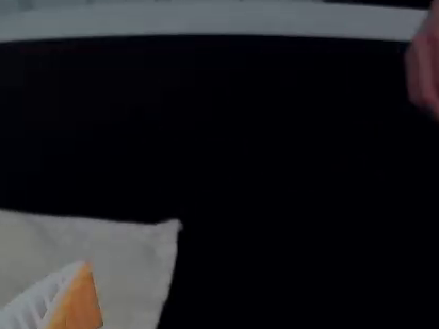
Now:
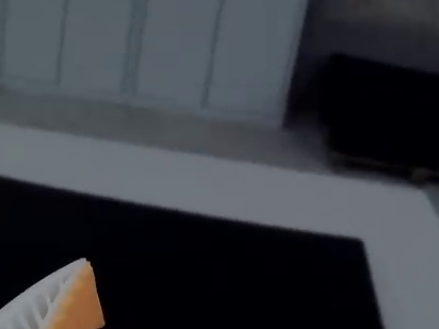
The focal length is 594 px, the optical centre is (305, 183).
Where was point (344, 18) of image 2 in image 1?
out of view
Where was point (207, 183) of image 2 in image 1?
[252, 8]
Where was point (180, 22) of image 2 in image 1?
out of view
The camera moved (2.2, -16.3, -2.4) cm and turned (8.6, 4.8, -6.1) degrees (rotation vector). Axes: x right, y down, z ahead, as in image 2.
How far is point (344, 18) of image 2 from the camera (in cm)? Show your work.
Match in image 1: out of view, so can't triangulate
Depth by eye ≈ 342.2 cm
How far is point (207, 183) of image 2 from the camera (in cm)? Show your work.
Match in image 1: (252, 8)
Lens distortion: too large to triangulate
Depth by eye ≈ 100.9 cm
